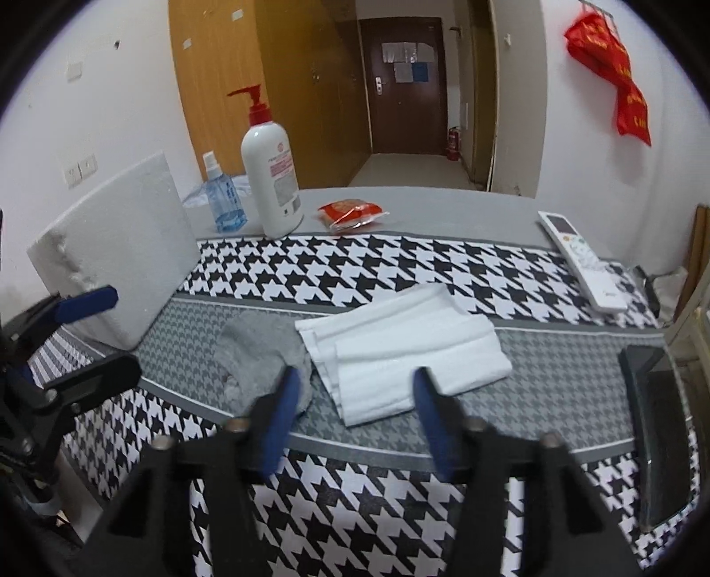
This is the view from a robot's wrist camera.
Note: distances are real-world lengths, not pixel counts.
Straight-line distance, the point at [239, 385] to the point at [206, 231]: 13.6 in.
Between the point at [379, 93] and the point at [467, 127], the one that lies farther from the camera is the point at [379, 93].
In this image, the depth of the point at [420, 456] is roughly 5.4 in.
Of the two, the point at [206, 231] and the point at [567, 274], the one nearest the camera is the point at [567, 274].
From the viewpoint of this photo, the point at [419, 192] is 15.4 in away.
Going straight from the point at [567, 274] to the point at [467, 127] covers 116.7 in.
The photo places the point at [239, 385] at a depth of 6.0 in.
